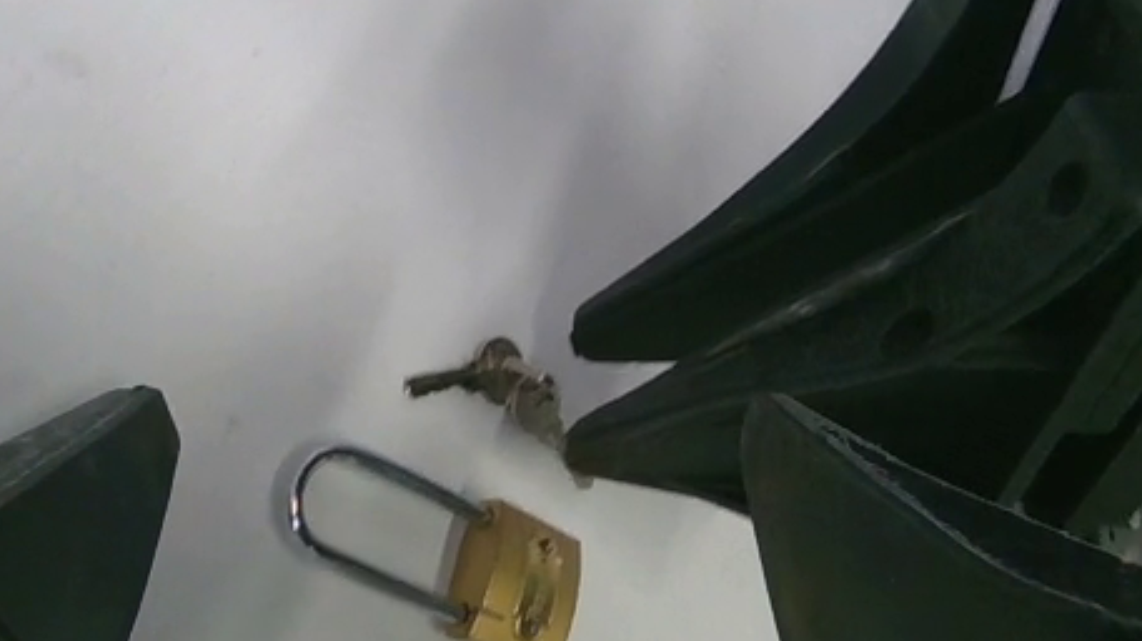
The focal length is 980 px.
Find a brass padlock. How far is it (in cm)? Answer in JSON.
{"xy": [509, 602], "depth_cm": 20.0}
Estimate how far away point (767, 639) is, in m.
0.276
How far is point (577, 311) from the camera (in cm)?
22.6
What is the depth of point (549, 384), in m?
0.234
